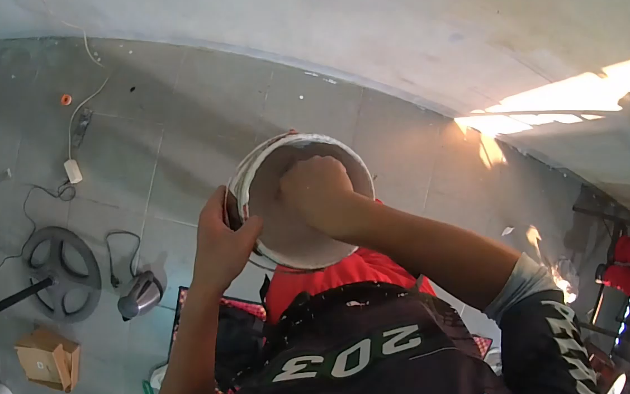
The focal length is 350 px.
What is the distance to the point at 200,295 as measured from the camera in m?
0.371

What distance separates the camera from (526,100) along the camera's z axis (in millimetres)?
1042

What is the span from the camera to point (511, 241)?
159.7cm

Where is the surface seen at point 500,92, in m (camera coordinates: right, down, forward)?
(0.703, -0.394, 1.106)

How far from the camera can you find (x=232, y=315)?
4.432 feet

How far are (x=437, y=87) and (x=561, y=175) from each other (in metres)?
1.089

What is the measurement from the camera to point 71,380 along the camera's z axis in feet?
3.885

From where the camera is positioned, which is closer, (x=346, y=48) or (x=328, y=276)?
(x=328, y=276)

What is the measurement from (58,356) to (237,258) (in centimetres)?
140.5

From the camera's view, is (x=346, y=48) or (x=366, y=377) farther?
(x=346, y=48)

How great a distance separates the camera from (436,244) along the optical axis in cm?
34.0

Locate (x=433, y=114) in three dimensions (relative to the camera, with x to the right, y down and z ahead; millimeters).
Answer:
(565, -388, 1527)

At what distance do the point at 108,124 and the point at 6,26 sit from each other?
0.825 metres

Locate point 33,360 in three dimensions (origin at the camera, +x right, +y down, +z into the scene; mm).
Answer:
(-1275, 748, 1051)

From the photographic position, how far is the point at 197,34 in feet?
3.886

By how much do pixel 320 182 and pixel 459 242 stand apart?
0.171 m

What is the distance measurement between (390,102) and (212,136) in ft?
2.563

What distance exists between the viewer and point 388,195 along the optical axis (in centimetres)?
144.2

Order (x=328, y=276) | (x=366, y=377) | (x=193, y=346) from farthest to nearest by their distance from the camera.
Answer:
(x=328, y=276), (x=193, y=346), (x=366, y=377)

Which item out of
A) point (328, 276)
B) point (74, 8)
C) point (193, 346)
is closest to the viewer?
point (193, 346)

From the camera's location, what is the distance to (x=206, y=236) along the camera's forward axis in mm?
391

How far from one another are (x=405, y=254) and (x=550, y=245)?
1837mm
